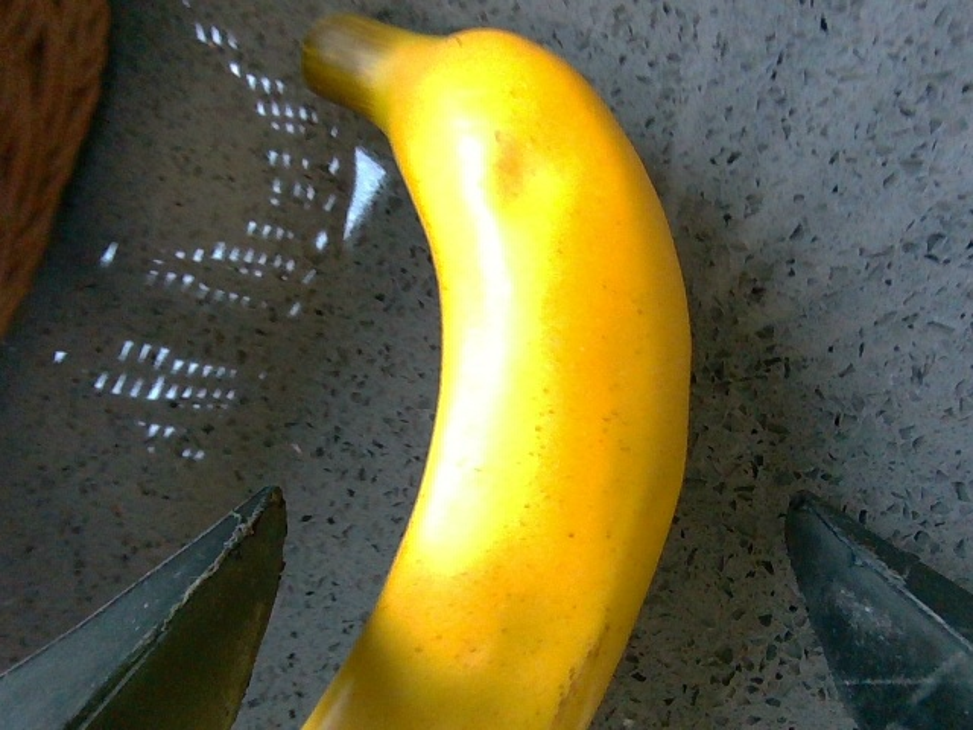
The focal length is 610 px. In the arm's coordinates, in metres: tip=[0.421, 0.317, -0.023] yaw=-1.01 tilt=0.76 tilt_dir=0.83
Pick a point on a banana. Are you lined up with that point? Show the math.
Banana: pixel (502, 622)
Going straight down, the gripper lands at: (534, 508)
Error right in the image ≈ -0.002 m
Error up in the image ≈ -0.016 m
Image right, in the arm's axes = (cos(yaw), sin(yaw)) = (cos(-1.01), sin(-1.01)) = (0.532, -0.847)
Image up, in the arm's axes = (-sin(yaw), cos(yaw)) = (0.847, 0.532)
Move = error right × image right + error up × image up = -0.002 × (0.532, -0.847) + (-0.016) × (0.847, 0.532) = (-0.015, -0.007) m
New position = tip + move = (0.421, 0.317) + (-0.015, -0.007) = (0.406, 0.310) m
Distance to move = √((-0.015)² + (-0.007)²) = 0.017 m
Lined up (within 0.02 m)? 0.017 < 0.02, so yes
